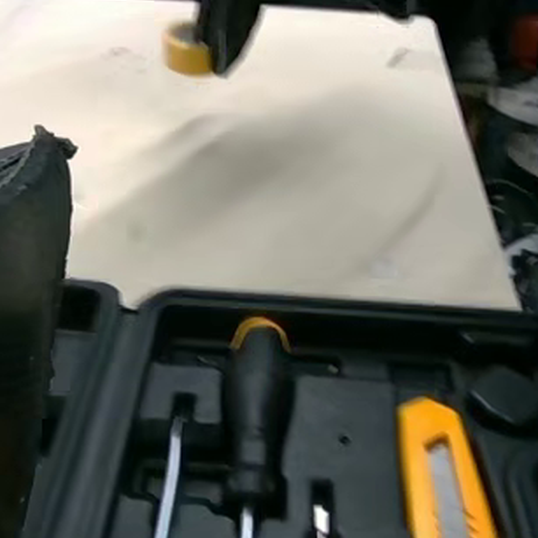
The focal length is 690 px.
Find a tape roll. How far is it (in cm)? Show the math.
Pixel: (186, 55)
Opposite edges: (163, 49), (207, 49)
Size in the image = 207 - 163 = 44 px
Actual size ≈ 2.8 cm
Distance = focal length × actual size / size in the image = 690 × 2.8 / 44 = 43.9 cm
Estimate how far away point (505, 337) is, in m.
0.28
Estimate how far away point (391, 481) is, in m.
0.24
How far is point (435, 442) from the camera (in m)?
0.25
